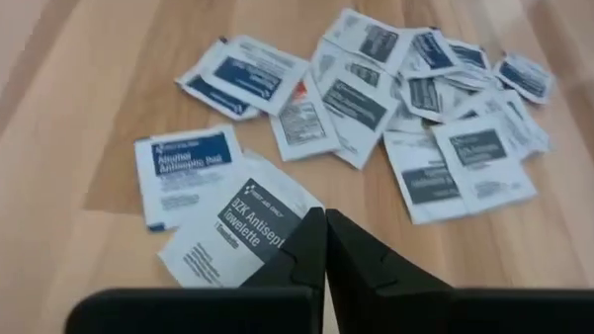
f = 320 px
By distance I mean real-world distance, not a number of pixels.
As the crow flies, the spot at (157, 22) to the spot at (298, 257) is 18.8 centimeters.
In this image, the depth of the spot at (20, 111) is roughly 15.2 centimeters.
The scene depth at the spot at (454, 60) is 23.5 centimeters.
